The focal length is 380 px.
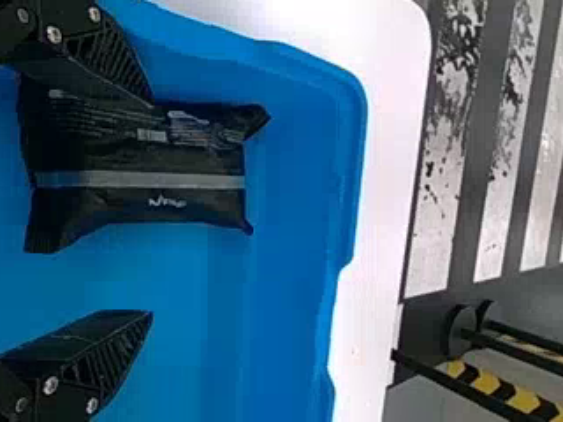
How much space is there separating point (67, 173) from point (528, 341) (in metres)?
2.604

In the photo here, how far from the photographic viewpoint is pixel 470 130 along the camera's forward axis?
198.0cm

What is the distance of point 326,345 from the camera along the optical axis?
0.831 ft

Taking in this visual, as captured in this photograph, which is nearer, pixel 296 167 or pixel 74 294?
pixel 74 294

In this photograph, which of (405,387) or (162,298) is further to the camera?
(405,387)

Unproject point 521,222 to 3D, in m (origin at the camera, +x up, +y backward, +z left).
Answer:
(-0.080, -2.616, -1.682)

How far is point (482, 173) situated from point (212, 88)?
7.463 ft

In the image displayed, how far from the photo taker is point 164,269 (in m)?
0.247

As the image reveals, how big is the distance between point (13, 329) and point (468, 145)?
2.164 m

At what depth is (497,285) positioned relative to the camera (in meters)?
2.503

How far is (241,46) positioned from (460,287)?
2.308 m

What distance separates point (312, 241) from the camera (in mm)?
252

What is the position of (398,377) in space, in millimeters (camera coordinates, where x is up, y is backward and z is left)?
(-829, -1879, -583)

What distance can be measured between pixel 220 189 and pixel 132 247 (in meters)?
0.065

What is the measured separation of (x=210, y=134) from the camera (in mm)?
218

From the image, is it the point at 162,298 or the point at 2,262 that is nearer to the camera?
the point at 2,262

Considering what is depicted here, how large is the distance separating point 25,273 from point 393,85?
328mm

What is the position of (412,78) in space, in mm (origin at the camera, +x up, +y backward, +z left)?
(135, -381, -133)

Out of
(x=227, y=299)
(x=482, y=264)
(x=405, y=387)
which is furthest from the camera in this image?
(x=482, y=264)

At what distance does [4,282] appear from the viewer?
19.1 centimetres

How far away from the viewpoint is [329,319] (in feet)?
0.829

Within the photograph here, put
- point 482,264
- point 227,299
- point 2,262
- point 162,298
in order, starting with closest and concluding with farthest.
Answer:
point 2,262 < point 162,298 < point 227,299 < point 482,264

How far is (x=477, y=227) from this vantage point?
220.5 centimetres
